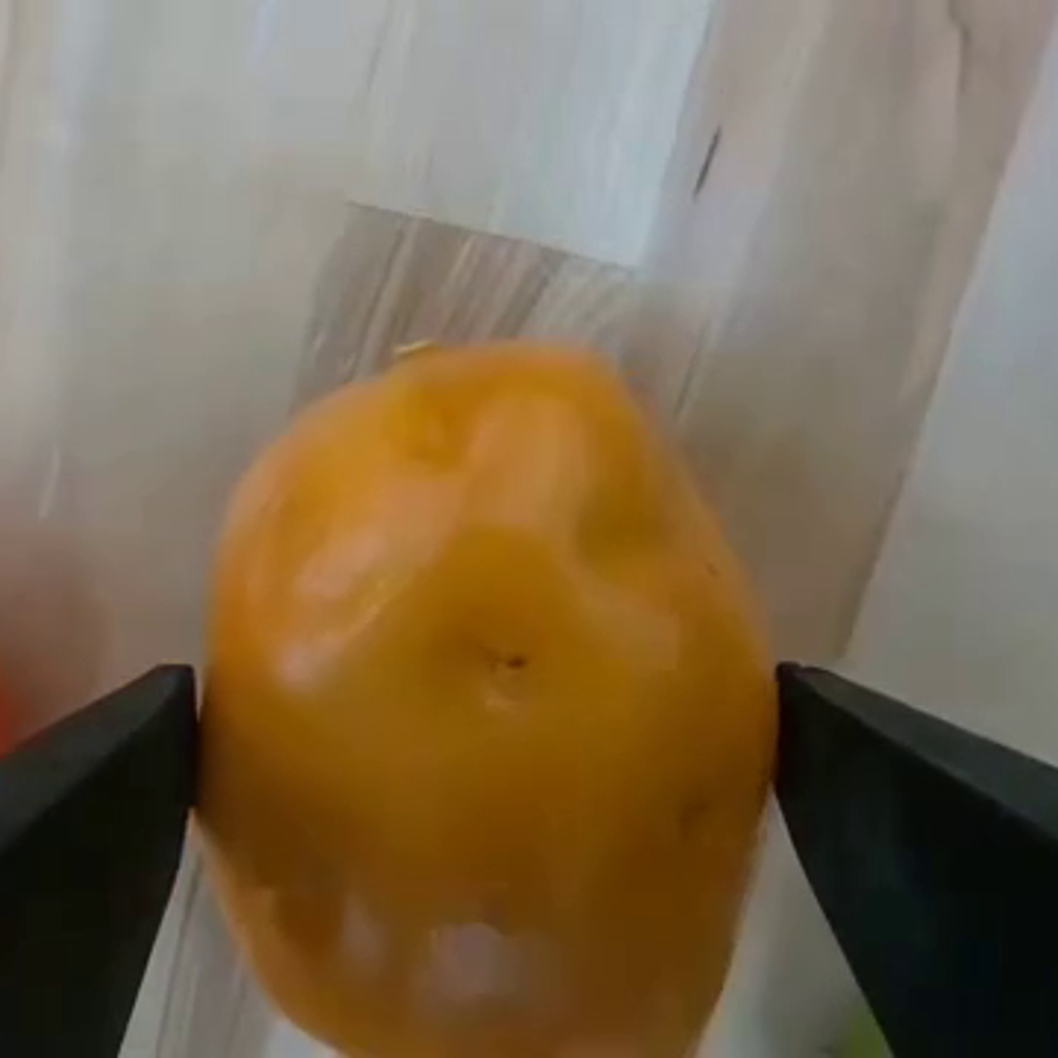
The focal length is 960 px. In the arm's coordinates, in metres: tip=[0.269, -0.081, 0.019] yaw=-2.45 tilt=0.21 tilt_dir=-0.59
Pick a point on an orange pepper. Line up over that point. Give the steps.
Orange pepper: pixel (480, 706)
Spot straight below the gripper: (487, 703)
Gap right in the image ≈ -0.001 m
Gap up in the image ≈ 0.006 m
Image right, in the arm's axes = (cos(yaw), sin(yaw)) = (cos(-2.45), sin(-2.45)) = (-0.770, -0.638)
Image up, in the arm's axes = (-sin(yaw), cos(yaw)) = (0.638, -0.770)
Move = gap right × image right + gap up × image up = -0.001 × (-0.770, -0.638) + 0.006 × (0.638, -0.770) = (0.005, -0.004) m
Target = tip + move = (0.269, -0.081) + (0.005, -0.004) = (0.274, -0.085) m
Distance to move = √(0.005² + (-0.004)²) = 0.006 m
Lined up before moving (within 0.02 m)? 0.006 < 0.02, so yes
